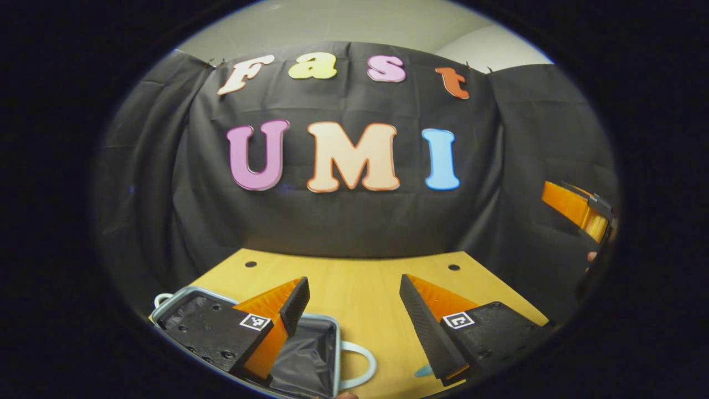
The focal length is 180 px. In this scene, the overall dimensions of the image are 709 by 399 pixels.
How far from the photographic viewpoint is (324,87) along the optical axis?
0.591 m

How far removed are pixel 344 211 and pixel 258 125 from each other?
1.792 ft

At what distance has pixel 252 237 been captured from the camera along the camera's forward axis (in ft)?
2.261

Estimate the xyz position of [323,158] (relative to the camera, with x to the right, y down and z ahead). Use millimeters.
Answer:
(-113, -188, 630)

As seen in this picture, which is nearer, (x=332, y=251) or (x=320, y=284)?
(x=320, y=284)

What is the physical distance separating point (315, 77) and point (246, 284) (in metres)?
0.975

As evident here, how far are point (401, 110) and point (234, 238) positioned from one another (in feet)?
3.272

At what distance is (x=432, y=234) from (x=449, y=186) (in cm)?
24.7

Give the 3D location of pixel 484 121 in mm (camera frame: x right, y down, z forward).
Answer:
(676, -484, 635)

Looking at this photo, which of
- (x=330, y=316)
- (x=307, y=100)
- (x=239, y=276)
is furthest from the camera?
(x=307, y=100)

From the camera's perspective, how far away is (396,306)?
40.2 centimetres

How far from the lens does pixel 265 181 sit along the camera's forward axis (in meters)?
0.634

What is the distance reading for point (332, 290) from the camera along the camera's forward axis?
480 mm

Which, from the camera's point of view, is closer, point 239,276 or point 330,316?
point 330,316

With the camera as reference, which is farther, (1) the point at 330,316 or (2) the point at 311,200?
(2) the point at 311,200

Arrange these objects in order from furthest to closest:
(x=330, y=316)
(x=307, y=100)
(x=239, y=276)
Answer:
(x=307, y=100) > (x=239, y=276) > (x=330, y=316)

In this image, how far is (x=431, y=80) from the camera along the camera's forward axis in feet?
1.960

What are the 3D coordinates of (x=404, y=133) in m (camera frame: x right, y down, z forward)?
(0.202, -0.314, 0.635)

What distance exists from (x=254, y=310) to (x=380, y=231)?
2.105 ft

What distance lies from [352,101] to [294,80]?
300 mm

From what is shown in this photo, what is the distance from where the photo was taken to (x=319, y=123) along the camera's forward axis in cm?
60.7

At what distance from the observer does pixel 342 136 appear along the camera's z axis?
0.619 metres

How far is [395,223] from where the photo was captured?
0.688 metres
